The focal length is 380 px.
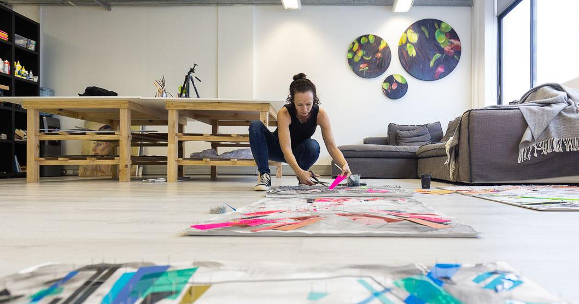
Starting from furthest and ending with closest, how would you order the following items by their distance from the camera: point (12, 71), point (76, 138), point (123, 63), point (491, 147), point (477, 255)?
1. point (123, 63)
2. point (12, 71)
3. point (76, 138)
4. point (491, 147)
5. point (477, 255)

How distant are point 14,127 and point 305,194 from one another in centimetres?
496

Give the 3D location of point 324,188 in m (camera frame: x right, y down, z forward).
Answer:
(0.20, 0.21, 2.14)

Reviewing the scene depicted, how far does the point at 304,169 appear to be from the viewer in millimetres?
2937

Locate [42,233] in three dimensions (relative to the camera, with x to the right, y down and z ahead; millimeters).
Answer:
(-602, 199, 946)

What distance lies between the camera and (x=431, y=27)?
18.4 feet

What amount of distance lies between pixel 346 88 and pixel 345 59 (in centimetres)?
43

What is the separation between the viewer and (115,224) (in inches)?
41.7

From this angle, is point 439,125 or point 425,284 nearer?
point 425,284

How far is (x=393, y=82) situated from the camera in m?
5.63

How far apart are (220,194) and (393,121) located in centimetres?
414

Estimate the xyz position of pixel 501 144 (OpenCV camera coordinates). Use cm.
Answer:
(158, -6, 280)

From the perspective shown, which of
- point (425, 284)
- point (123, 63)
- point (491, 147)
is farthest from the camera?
point (123, 63)

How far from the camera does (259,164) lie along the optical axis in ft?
8.67

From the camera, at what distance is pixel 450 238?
864 millimetres

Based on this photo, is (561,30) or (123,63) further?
(123,63)

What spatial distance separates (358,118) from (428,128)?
3.32ft

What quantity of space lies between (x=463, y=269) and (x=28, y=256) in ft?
2.48

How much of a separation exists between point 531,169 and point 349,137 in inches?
122

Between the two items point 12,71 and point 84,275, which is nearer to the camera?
point 84,275

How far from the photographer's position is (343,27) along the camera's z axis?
18.8 feet

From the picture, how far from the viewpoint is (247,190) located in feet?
8.03

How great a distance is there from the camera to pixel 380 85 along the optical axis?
5.67 m
